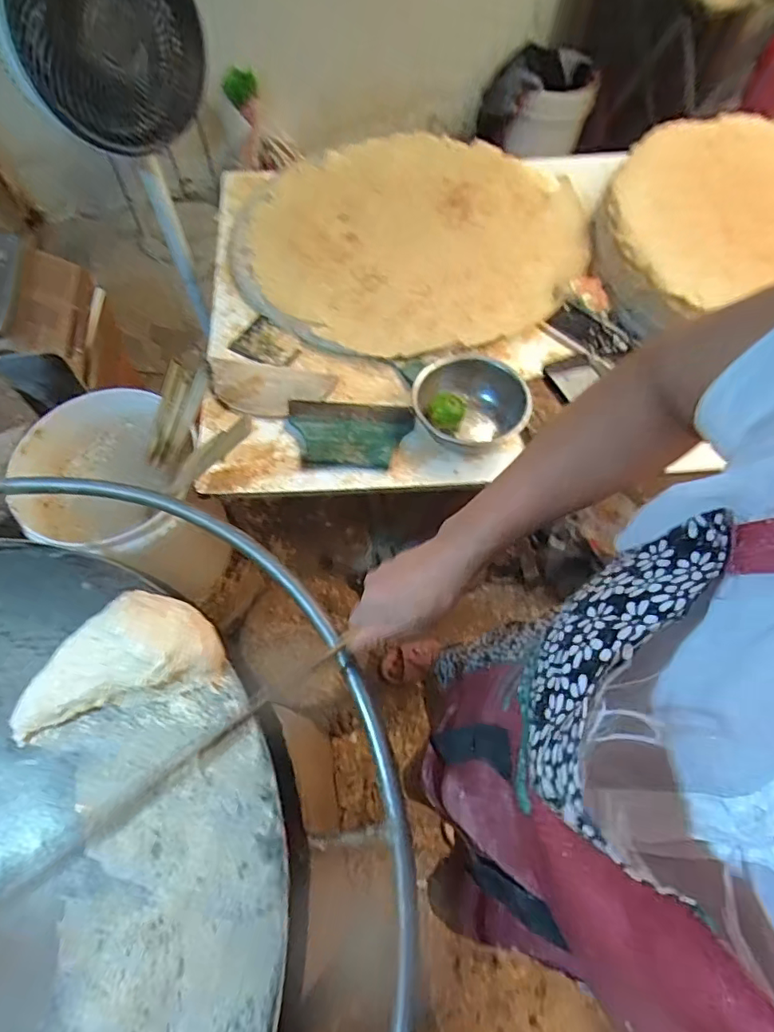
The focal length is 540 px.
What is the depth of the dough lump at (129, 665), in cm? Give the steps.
Edges: (9, 720), (223, 646)
Actual span ≈ 19.9 cm
Span in the image = sqrt((223 - 9)^2 + (720 - 646)^2) = 226 px
Depth = focal length * actual span / span in the image = 540 * 19.9 / 226 = 47.5 cm
